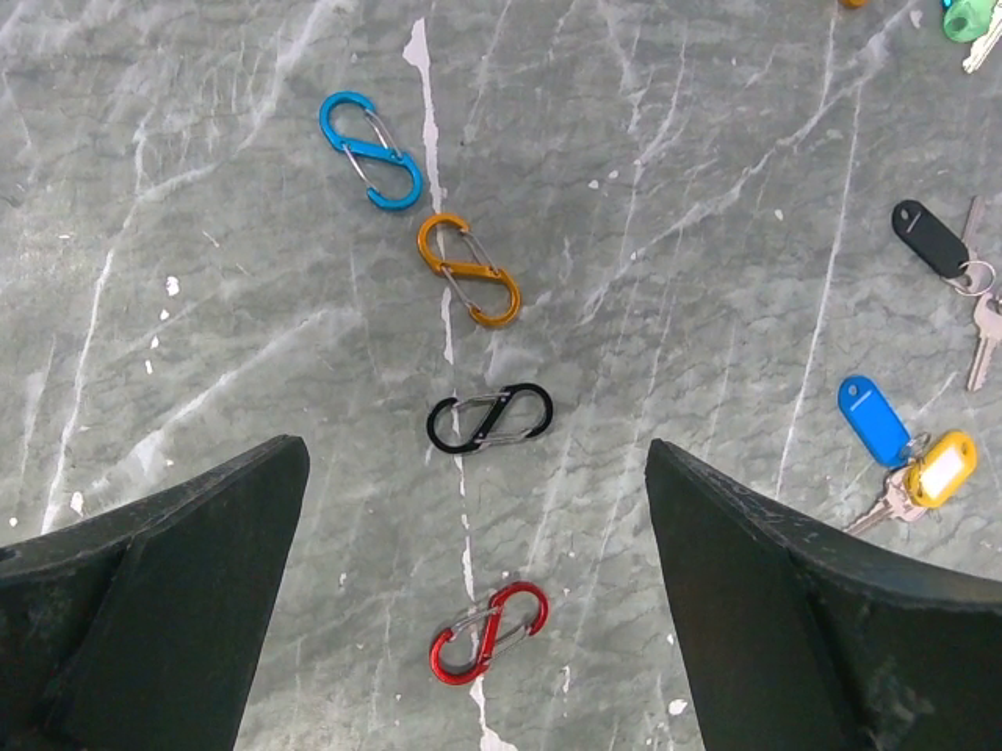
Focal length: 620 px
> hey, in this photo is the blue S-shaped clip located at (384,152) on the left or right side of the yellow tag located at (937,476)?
Left.
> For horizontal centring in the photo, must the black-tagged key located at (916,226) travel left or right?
Left.
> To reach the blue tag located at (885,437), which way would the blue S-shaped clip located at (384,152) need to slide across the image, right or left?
Right.
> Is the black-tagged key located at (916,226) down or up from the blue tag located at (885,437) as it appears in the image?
Up.
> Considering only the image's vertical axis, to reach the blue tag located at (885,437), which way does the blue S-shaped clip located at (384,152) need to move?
Down.
